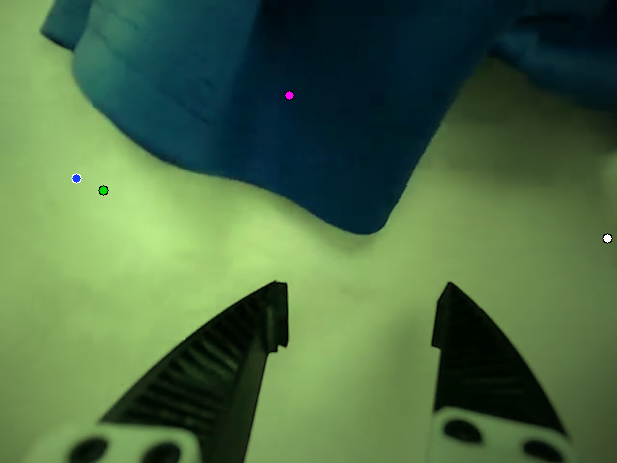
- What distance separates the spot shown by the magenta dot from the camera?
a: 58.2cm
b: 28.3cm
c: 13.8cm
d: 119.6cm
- c
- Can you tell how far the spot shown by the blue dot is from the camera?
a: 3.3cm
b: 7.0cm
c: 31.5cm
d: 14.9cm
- d
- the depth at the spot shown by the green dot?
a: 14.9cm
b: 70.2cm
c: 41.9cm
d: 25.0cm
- a
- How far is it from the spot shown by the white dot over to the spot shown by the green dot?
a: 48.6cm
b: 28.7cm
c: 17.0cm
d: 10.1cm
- c
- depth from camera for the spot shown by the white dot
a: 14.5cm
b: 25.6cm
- a
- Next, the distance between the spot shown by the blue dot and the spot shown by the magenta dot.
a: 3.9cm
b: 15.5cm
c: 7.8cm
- c
